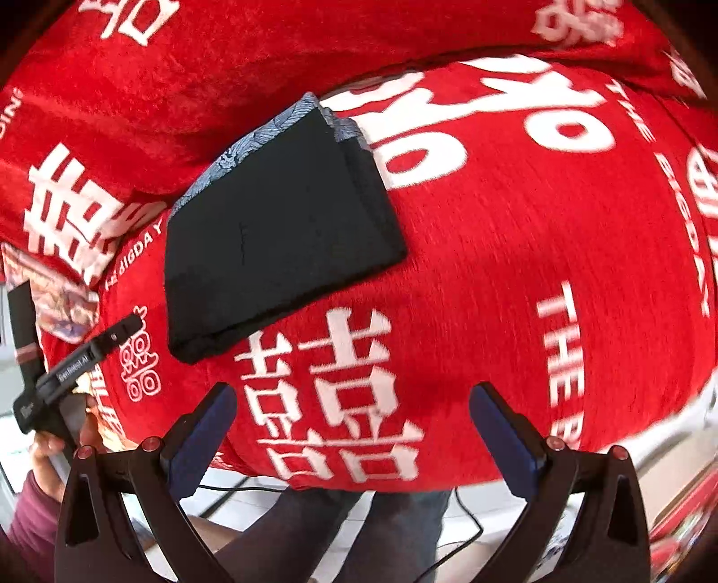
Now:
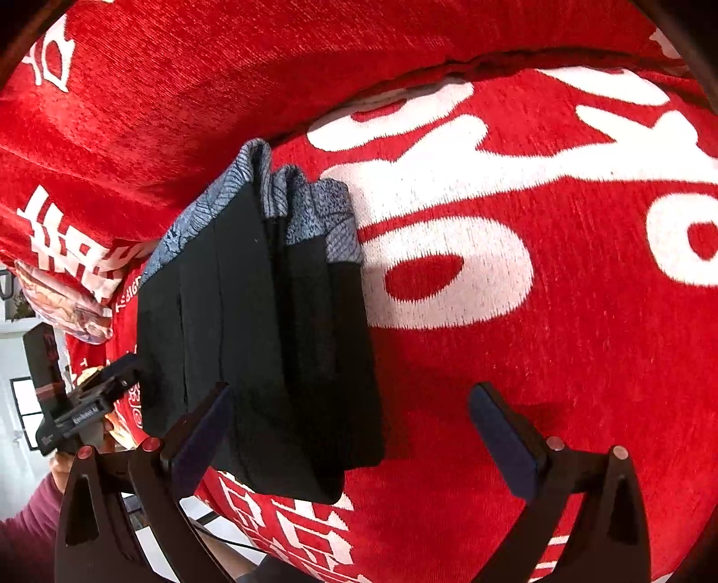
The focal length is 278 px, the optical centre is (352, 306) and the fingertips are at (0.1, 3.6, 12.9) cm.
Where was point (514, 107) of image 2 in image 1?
[447, 82]
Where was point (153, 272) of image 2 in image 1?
[198, 192]
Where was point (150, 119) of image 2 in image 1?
[224, 75]
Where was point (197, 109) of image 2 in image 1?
[261, 73]
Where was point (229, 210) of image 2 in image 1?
[300, 125]
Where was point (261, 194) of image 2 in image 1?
[324, 115]
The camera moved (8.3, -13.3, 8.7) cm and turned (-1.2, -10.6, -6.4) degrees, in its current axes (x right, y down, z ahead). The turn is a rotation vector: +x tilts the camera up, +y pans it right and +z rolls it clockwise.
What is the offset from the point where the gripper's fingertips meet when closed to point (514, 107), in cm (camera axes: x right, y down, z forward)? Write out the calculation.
Match in image 1: (447, 82)
Lens distortion: too large to triangulate
Estimated depth ≈ 12.3 cm
Right of the camera ≈ 10.7 cm
Down from the camera ≈ -13.1 cm
Offset = (right, down, depth) − fingertips = (10.7, -13.1, 12.3) − (0.1, 3.6, 12.9) = (10.6, -16.7, -0.6) cm
Between the fingers? no
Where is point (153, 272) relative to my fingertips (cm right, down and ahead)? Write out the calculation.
Match in image 1: (198, 192)
Lens distortion: too large to triangulate
Estimated depth ≈ 22.2 cm
Right of the camera ≈ -19.8 cm
Down from the camera ≈ -3.3 cm
Offset = (right, down, depth) − fingertips = (-19.8, -3.3, 22.2) − (0.1, 3.6, 12.9) = (-19.9, -6.9, 9.3) cm
Between the fingers? no
